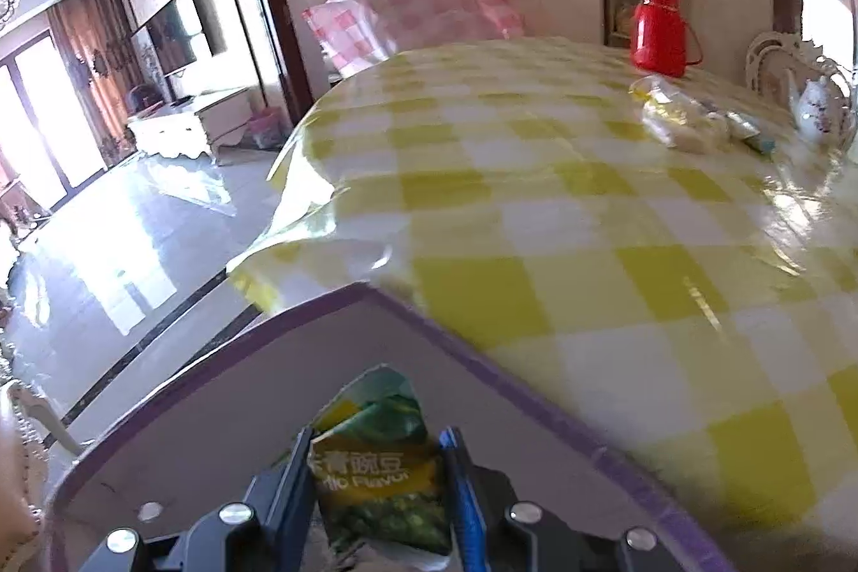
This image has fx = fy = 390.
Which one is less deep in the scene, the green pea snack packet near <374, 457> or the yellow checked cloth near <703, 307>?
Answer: the green pea snack packet
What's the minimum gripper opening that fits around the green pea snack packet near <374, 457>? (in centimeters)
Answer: ~3.4 cm
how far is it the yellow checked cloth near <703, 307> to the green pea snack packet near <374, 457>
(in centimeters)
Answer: ~18.3 cm
